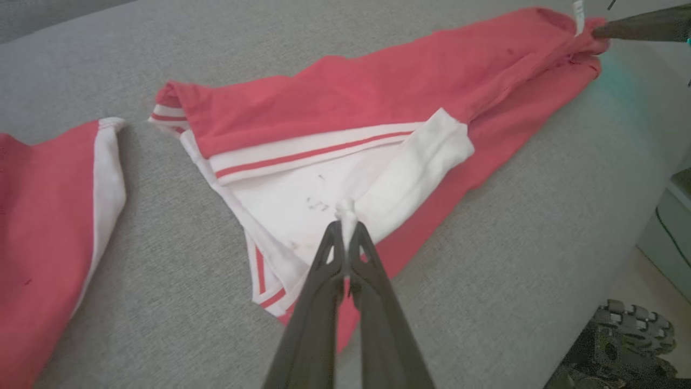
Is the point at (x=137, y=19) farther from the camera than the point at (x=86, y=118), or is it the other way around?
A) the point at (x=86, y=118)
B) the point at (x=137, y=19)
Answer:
B
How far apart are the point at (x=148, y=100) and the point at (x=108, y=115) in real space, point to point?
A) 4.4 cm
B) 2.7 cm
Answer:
B
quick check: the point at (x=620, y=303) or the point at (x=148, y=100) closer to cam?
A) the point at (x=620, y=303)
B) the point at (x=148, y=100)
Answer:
B
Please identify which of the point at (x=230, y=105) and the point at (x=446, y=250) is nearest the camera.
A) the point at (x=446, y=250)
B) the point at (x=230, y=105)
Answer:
B
